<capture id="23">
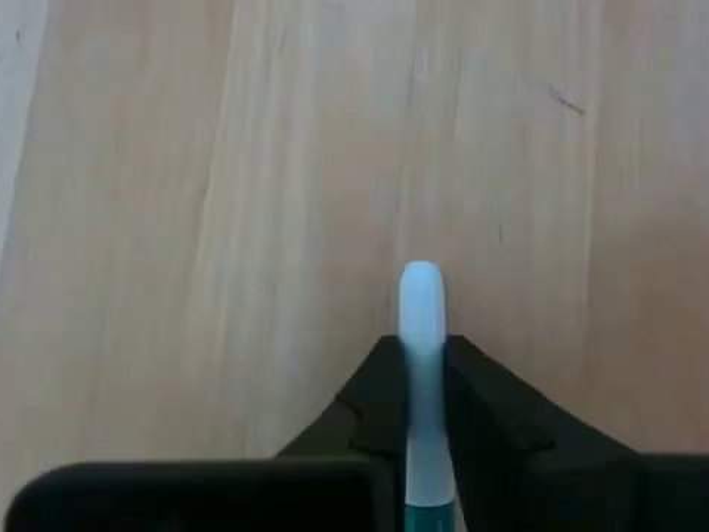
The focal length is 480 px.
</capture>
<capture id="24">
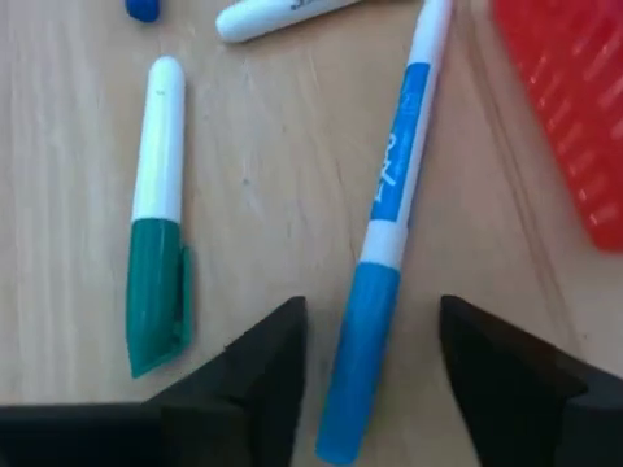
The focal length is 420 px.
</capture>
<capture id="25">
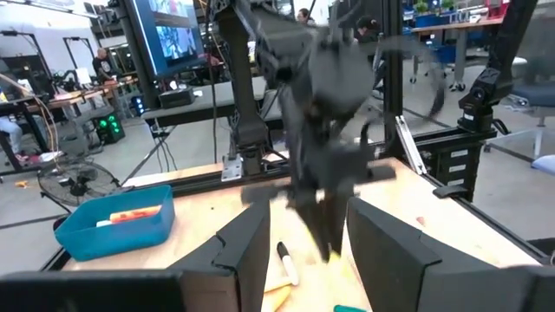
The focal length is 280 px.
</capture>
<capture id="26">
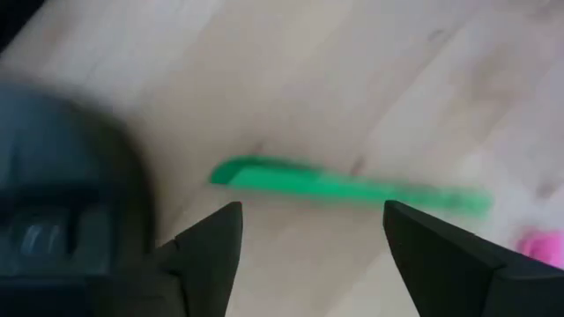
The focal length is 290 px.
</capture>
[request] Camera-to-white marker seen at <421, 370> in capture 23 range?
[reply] 0.092 m
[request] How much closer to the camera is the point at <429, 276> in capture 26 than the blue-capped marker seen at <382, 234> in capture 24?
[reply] 0.030 m
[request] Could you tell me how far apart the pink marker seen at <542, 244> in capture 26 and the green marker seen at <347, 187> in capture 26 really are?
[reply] 0.100 m
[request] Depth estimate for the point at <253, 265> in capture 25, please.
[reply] 0.075 m
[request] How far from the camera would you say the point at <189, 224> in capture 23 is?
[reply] 0.095 m
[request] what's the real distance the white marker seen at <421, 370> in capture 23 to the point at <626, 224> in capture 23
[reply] 0.049 m
